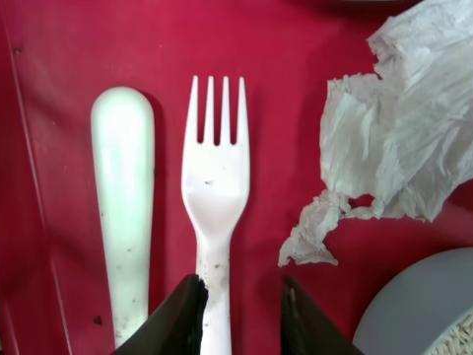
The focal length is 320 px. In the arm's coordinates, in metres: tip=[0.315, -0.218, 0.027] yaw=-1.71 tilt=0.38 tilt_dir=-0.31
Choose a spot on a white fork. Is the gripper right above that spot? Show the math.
White fork: pixel (215, 169)
Spot straight below the gripper: (234, 256)
Gap right in the image ≈ -0.007 m
Gap up in the image ≈ 0.035 m
Image right, in the arm's axes = (cos(yaw), sin(yaw)) = (cos(-1.71), sin(-1.71)) = (-0.139, -0.990)
Image up, in the arm's axes = (-sin(yaw), cos(yaw)) = (0.990, -0.139)
Move = gap right * image right + gap up * image up = -0.007 * (-0.139, -0.990) + 0.035 * (0.990, -0.139) = (0.036, 0.002) m
New position = tip + move = (0.315, -0.218) + (0.036, 0.002) = (0.351, -0.216) m
Length of the move = sqrt(0.036^2 + 0.002^2) = 0.036 m
Lined up (within 0.02 m)? 0.036 >= 0.02, so no
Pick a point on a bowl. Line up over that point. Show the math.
Bowl: pixel (446, 285)
Spot straight below the gripper: (234, 256)
Gap right in the image ≈ 0.065 m
Gap up in the image ≈ 0.001 m
Image right, in the arm's axes = (cos(yaw), sin(yaw)) = (cos(-1.71), sin(-1.71)) = (-0.139, -0.990)
Image up, in the arm's axes = (-sin(yaw), cos(yaw)) = (0.990, -0.139)
Move = gap right * image right + gap up * image up = 0.065 * (-0.139, -0.990) + 0.001 * (0.990, -0.139) = (-0.008, -0.064) m
New position = tip + move = (0.315, -0.218) + (-0.008, -0.064) = (0.307, -0.282) m
Length of the move = sqrt((-0.008)^2 + (-0.064)^2) = 0.064 m
Lined up before moving (within 0.02 m)? 0.064 >= 0.02, so no
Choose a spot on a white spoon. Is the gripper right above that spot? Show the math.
White spoon: pixel (122, 126)
Spot straight below the gripper: (234, 256)
Gap right in the image ≈ -0.039 m
Gap up in the image ≈ 0.050 m
Image right, in the arm's axes = (cos(yaw), sin(yaw)) = (cos(-1.71), sin(-1.71)) = (-0.139, -0.990)
Image up, in the arm's axes = (-sin(yaw), cos(yaw)) = (0.990, -0.139)
Move = gap right * image right + gap up * image up = -0.039 * (-0.139, -0.990) + 0.050 * (0.990, -0.139) = (0.055, 0.032) m
New position = tip + move = (0.315, -0.218) + (0.055, 0.032) = (0.370, -0.186) m
Length of the move = sqrt(0.055^2 + 0.032^2) = 0.064 m
Lined up (within 0.02 m)? 0.064 >= 0.02, so no
